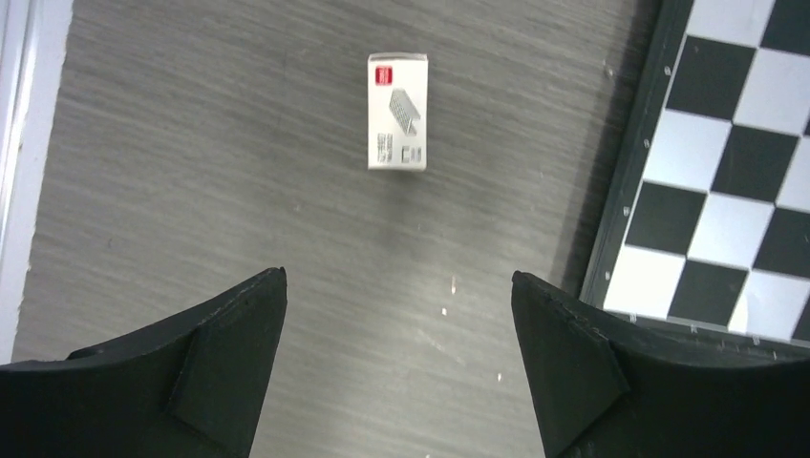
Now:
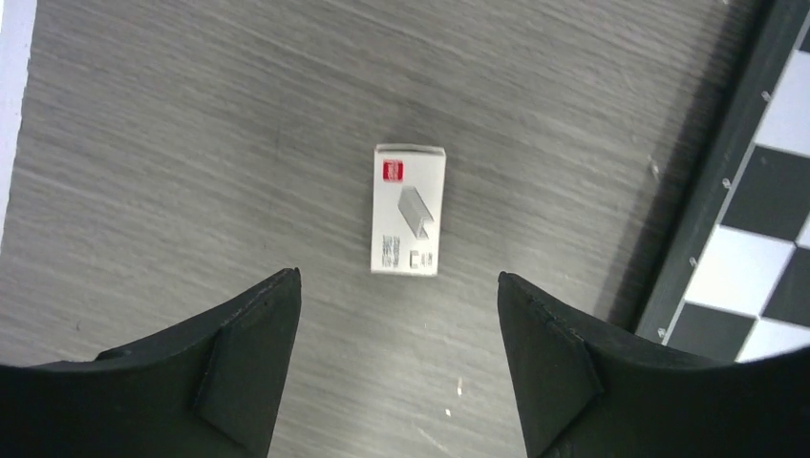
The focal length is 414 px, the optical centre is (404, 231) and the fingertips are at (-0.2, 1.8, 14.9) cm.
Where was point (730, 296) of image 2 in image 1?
[682, 174]
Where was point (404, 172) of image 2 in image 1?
[393, 76]
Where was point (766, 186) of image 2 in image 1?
[701, 72]
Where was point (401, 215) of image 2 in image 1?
[393, 116]
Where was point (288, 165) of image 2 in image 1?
[294, 84]
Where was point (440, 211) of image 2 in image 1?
[426, 110]
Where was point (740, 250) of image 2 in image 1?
[686, 130]
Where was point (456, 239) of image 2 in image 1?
[441, 144]
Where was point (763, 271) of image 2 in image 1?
[707, 149]
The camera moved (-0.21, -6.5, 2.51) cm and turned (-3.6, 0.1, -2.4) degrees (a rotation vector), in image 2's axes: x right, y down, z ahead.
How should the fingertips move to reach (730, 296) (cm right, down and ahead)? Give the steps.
Match in image 1: (682, 174)
Lens distortion: small
Without the rotation = (682, 174) rotated by (3.6, -0.1, 2.4) degrees = (686, 159)
Disparity in y = 159 - 296 = -137 px
Pixels from centre = 159 - 231 = -72 px
Depth = (focal length · move down - pixels from centre · move ahead) / disparity = (414 · (-6.5) - (-72) · 2.51) / (-137) = (-2691 - (-180.72)) / (-137) = -2510.28 / (-137) = 18.3 cm
Right of the camera ≈ 14.6 cm
Down from the camera ≈ 2.9 cm
From the fingertips = (right, down, depth) - fingertips = (14.6, 2.9, 18.3) - (-0.2, 1.8, 14.9) = (14.8, 1.1, 3.4) cm
Between the fingers? no
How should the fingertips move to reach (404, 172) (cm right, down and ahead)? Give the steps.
Match in image 1: (393, 76)
Lens distortion: small
Without the rotation = (393, 76) rotated by (3.6, -0.1, 2.4) degrees = (399, 45)
Disparity in y = 45 - 172 = -127 px
Pixels from centre = 45 - 231 = -186 px
Depth = (focal length · move down - pixels from centre · move ahead) / disparity = (414 · (-6.5) - (-186) · 2.51) / (-127) = (-2691 - (-466.86)) / (-127) = -2224.14 / (-127) = 17.5 cm
Right of the camera = (x - centre x) · depth / focal length = (404 - 404) · 17.5 / 414 = 0.0 cm
Down from the camera = (y - centre y) · depth / focal length = (172 - 231) · 17.5 / 414 = -2.5 cm
From the fingertips = (right, down, depth) - fingertips = (0.0, -2.5, 17.5) - (-0.2, 1.8, 14.9) = (0.2, -4.3, 2.6) cm
Between the fingers? no
